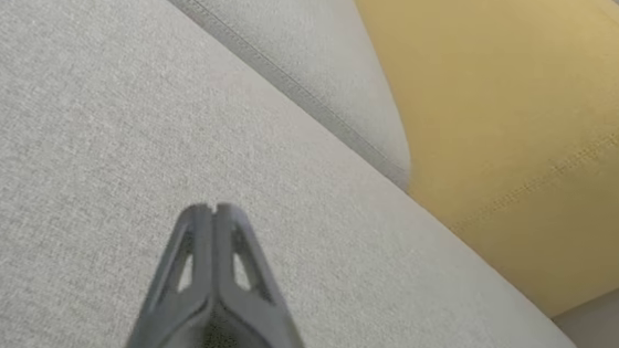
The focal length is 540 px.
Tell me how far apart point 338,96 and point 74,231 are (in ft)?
1.765

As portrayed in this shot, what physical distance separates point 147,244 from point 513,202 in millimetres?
639

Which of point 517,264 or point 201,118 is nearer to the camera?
point 201,118

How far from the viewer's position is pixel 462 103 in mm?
890

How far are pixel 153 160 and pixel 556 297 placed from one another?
791 millimetres

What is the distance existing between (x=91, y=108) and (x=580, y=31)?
77.7 centimetres

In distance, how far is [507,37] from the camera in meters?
0.905

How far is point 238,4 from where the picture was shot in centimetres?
61.5

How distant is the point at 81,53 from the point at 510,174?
0.634 meters

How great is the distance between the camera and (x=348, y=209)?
0.398m

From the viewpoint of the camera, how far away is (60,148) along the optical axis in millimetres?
214

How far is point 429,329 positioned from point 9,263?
0.939 ft

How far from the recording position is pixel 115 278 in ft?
0.652

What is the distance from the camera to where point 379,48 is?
114.0 centimetres

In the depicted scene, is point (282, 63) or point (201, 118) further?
point (282, 63)

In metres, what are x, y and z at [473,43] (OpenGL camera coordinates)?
(0.265, 0.216, -0.952)

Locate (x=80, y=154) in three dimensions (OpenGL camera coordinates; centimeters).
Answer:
(-9.9, 0.9, -22.1)

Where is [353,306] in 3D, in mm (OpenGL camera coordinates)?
(24, -76, -319)

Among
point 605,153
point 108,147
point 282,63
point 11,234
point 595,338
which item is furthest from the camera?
point 595,338

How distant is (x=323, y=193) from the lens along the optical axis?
38.1cm

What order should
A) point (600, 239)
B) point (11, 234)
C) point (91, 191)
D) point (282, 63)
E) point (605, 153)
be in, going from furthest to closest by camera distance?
point (600, 239), point (605, 153), point (282, 63), point (91, 191), point (11, 234)

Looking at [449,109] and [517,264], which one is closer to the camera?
[517,264]

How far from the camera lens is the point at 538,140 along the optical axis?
2.496 feet
